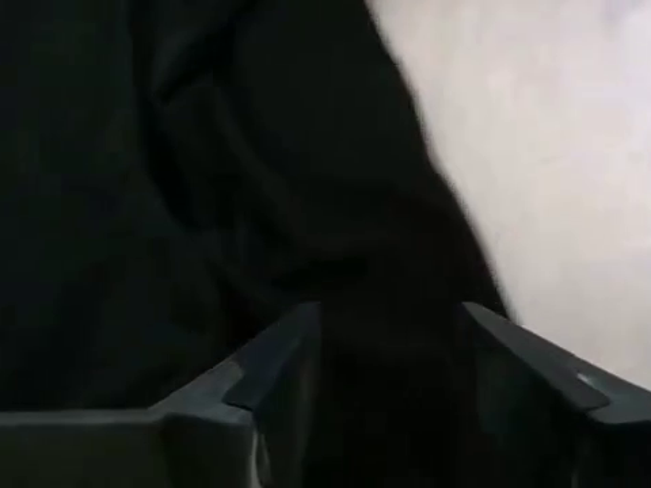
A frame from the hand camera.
Question: The surface at column 194, row 140 is how far from the camera?
Options: 0.405 metres | 0.101 metres | 0.202 metres
Answer: 0.202 metres

Question: Distance of the surface at column 44, row 110 from the lens?
Options: 0.151 metres | 0.223 metres
Answer: 0.223 metres

Question: Distance from camera to the surface at column 562, row 151: does it exceed 0.1 metres?
Options: No | Yes
Answer: Yes

Question: From this vantage point, how far off is the surface at column 303, row 26?
Options: 0.777 metres | 0.212 metres | 0.406 metres
Answer: 0.212 metres

Question: How far away does the surface at column 563, row 34 sit from the point where this was shot?
Options: 0.860 metres | 0.416 metres | 0.201 metres
Answer: 0.201 metres

Question: What's the depth of the surface at column 514, row 423 in this frame?
Options: 0.075 metres | 0.041 metres | 0.022 metres | 0.012 metres
Answer: 0.075 metres

Question: Measure the straight-line distance from the surface at column 562, row 151 to the surface at column 563, row 34.
Options: 0.060 metres | 0.021 metres | 0.036 metres
Answer: 0.060 metres

